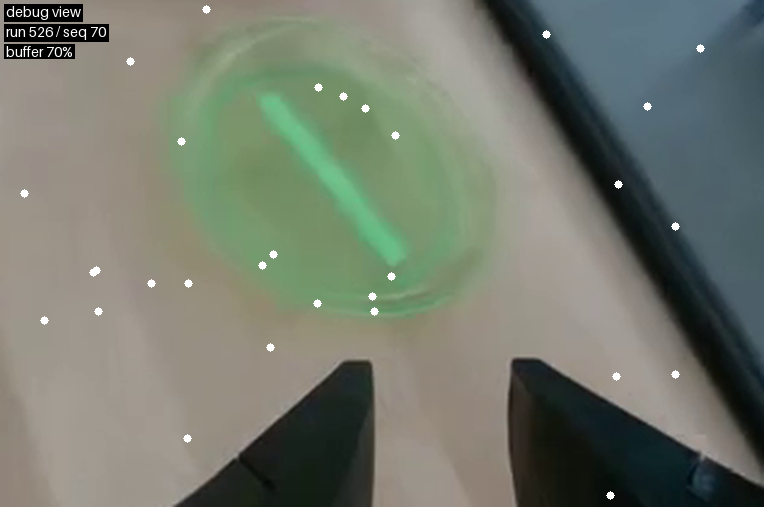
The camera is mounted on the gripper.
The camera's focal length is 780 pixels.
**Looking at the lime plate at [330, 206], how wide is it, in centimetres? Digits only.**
15.2

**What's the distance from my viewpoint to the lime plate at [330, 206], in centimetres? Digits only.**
34.2

